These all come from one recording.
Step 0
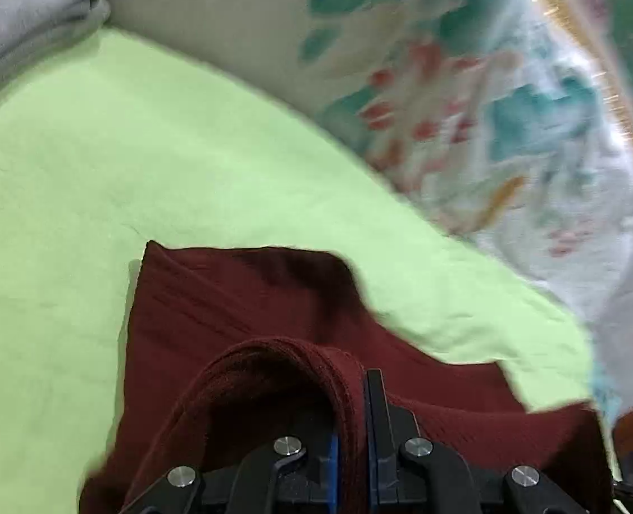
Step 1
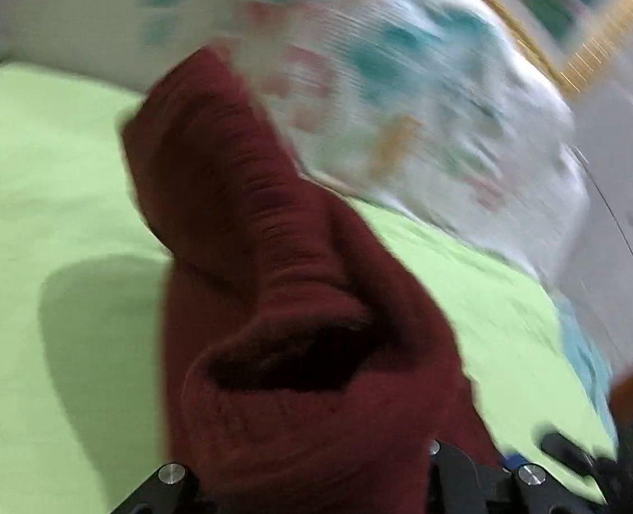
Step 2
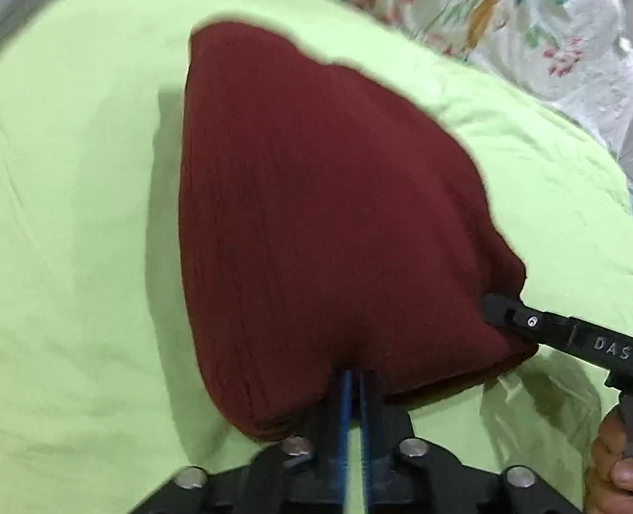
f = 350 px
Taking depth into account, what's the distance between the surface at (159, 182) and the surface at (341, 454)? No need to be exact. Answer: about 17 centimeters
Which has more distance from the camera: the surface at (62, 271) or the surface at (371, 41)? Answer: the surface at (371, 41)
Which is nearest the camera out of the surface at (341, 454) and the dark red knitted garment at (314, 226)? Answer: the surface at (341, 454)
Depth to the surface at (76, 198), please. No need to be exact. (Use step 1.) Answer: about 25 centimeters
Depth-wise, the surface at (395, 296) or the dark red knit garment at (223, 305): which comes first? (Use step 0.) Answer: the dark red knit garment at (223, 305)
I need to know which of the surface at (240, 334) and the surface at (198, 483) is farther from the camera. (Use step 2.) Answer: the surface at (240, 334)
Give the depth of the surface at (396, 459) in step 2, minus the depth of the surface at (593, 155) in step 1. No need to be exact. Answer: -93 centimeters
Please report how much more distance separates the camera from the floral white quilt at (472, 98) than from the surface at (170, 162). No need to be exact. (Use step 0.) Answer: about 13 centimeters
